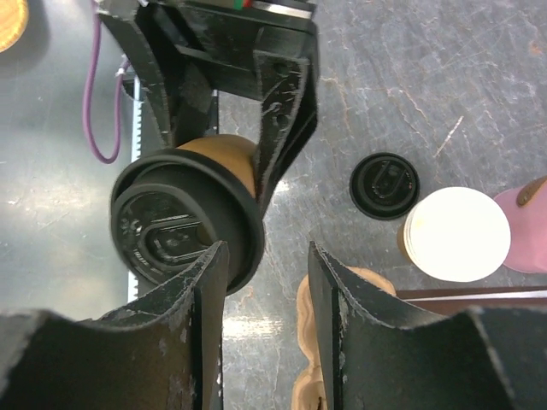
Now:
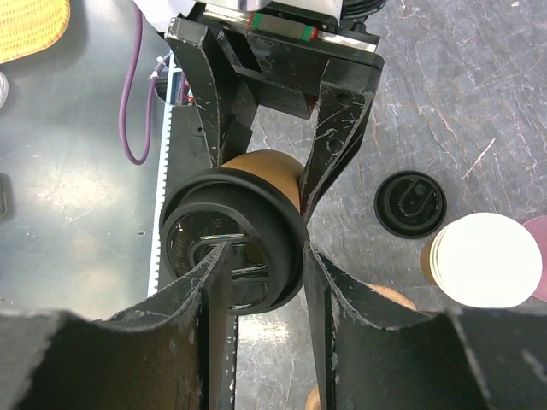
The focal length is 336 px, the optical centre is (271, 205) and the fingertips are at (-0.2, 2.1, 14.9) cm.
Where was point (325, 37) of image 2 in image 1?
[258, 5]
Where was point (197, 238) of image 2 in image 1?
[148, 222]
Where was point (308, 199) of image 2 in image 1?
[262, 179]
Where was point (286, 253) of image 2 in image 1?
[238, 234]
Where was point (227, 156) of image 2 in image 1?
[180, 141]
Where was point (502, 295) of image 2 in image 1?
[474, 267]
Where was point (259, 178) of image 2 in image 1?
[207, 158]
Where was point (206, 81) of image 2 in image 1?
[147, 60]
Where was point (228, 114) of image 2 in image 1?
[177, 97]
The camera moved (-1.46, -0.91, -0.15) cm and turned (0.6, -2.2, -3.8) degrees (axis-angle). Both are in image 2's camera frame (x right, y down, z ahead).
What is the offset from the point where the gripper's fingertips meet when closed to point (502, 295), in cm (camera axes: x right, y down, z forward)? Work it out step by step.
Match in image 1: (474, 267)
Lens distortion: small, but there's too little parallax to triangulate reliably
Depth by eye ≈ 29.8 cm
Right of the camera ≈ 20.8 cm
Down from the camera ≈ 8.1 cm
Offset = (right, down, depth) - fingertips = (20.8, 8.1, 29.8) - (-0.2, 2.1, 14.9) = (21.0, 6.0, 14.9) cm
Between the fingers? no
